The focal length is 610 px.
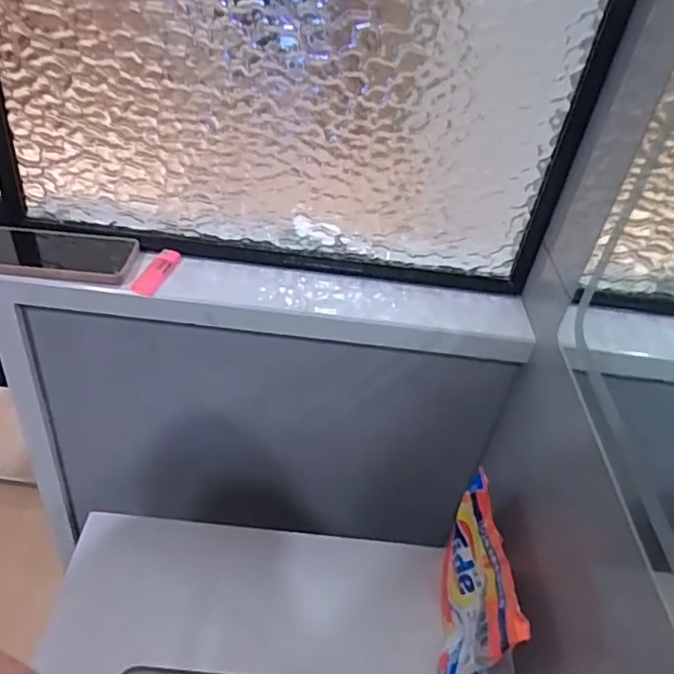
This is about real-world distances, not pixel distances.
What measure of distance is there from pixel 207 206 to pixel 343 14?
0.239m

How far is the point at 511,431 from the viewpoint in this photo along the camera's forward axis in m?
0.728

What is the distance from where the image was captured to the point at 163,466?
2.664 ft

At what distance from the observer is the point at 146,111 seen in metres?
0.605

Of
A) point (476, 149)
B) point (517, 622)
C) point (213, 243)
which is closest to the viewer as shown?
point (517, 622)

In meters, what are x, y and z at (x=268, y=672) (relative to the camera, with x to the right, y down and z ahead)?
(-0.073, 0.356, 0.642)

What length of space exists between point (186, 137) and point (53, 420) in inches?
15.76

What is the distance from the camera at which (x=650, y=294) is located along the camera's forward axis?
727 millimetres

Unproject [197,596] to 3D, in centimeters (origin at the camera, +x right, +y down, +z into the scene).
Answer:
(-16.1, 30.0, 69.8)

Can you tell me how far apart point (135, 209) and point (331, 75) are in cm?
26.0

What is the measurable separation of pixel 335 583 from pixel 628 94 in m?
0.617

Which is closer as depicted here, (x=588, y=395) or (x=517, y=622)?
(x=517, y=622)

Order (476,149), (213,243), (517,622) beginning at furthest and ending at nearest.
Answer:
(213,243), (476,149), (517,622)

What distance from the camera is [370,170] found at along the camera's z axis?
632 mm

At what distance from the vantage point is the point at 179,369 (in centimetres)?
71.7

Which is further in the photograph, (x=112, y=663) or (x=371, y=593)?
(x=371, y=593)

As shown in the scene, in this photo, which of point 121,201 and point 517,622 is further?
point 121,201

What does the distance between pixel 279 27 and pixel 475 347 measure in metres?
0.378

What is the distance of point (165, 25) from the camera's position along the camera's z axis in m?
0.555

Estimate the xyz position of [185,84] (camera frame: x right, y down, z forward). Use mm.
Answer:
(-146, -243, 583)

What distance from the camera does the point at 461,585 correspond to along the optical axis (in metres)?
0.667

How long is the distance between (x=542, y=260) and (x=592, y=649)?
1.324ft

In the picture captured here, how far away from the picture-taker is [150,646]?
652 mm
